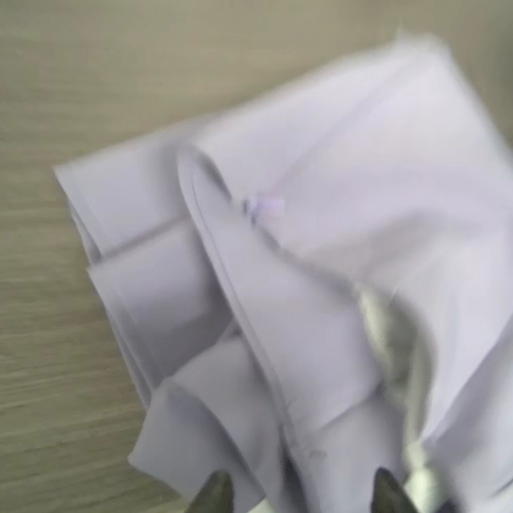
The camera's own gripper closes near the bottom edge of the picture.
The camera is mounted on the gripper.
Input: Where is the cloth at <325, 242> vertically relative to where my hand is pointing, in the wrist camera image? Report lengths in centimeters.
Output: In the tool frame, the cloth at <325, 242>'s up/down displacement from the approach line is 3.7 centimetres up.
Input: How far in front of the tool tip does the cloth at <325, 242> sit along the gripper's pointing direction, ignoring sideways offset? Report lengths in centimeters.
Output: Along the tool axis, the cloth at <325, 242> sits beyond the tool tip by 9.3 centimetres.
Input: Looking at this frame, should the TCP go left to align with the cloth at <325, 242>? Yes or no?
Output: No.
